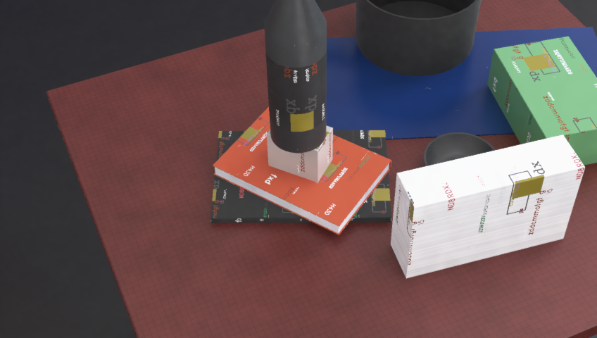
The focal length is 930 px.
Of the point at (439, 40) and the point at (369, 303), the more remote from the camera is the point at (439, 40).
Of the point at (202, 11) and the book at (299, 192), the more remote from the camera is the point at (202, 11).
distance from the box at (547, 94) to the book at (299, 192) is roughly 1.3 feet
The box at (547, 94) lies at roughly 4.4 feet from the camera.
The distance from the camera to the point at (413, 131) comes out to 4.6 feet.
Relative to the camera, the point at (511, 136) sits at a depth of 4.5 feet.
